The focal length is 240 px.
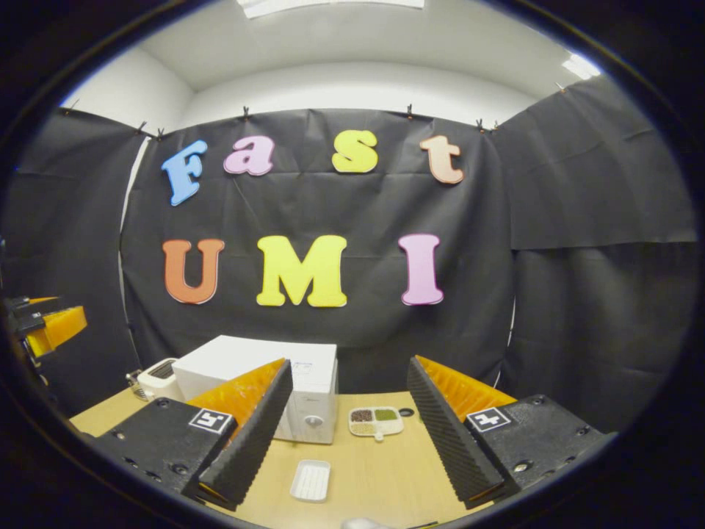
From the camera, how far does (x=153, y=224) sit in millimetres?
817

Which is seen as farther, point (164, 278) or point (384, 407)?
point (164, 278)

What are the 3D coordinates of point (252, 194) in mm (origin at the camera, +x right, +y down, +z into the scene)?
(-420, -340, 889)

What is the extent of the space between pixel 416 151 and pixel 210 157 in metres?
0.96

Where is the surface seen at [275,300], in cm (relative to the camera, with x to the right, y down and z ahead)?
(-31.0, 16.1, 89.5)

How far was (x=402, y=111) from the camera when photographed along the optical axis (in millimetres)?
952

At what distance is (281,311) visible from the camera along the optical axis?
89.9 cm

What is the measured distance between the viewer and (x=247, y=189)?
88.5cm

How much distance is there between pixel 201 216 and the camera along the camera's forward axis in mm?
850

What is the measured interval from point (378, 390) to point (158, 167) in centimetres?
166.0

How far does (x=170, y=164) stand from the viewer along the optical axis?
80.6 centimetres

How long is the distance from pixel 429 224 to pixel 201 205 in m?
0.99

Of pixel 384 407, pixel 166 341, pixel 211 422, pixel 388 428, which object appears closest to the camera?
pixel 211 422

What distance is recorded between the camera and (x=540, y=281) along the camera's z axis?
0.72 m

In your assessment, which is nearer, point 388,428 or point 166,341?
point 388,428

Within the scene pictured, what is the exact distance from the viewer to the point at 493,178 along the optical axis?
923 millimetres

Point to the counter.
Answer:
[375,470]

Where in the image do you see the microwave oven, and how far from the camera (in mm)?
[312, 386], 448 mm

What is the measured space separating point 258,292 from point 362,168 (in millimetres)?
730
